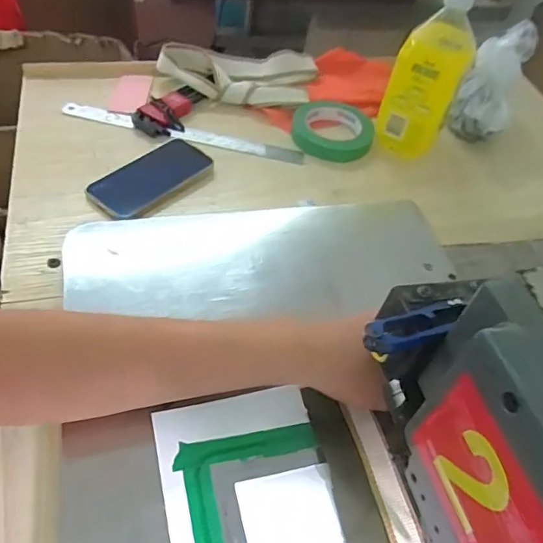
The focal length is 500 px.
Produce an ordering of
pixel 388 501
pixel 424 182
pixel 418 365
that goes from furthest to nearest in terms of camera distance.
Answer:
pixel 424 182
pixel 388 501
pixel 418 365

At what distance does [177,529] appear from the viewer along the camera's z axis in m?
0.348

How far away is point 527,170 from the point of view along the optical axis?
2.286 ft

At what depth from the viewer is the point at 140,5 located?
2346 millimetres

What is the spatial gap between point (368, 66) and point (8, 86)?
3.253ft

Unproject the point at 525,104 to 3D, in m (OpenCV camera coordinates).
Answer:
(0.385, -0.253, 0.764)

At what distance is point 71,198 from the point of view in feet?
1.814

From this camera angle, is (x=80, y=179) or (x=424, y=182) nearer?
(x=80, y=179)

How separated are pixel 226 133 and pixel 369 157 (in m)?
0.193

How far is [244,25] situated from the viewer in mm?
2124

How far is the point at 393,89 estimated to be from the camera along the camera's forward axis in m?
0.623

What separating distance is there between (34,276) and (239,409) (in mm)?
246

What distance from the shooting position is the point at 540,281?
0.219 meters

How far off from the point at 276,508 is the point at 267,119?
518 mm

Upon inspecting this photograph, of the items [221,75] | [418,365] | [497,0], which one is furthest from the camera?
[497,0]

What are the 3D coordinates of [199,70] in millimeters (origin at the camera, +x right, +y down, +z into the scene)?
(-108, -302, 751)

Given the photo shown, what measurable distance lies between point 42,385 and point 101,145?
385 millimetres

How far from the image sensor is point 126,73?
2.399 ft

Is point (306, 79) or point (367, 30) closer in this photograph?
point (306, 79)

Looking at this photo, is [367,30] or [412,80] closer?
[412,80]

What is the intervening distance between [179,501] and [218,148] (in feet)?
1.422

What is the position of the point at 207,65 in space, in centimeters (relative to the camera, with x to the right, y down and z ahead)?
(-9.7, -30.9, 74.9)

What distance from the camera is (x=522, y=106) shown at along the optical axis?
2.500ft
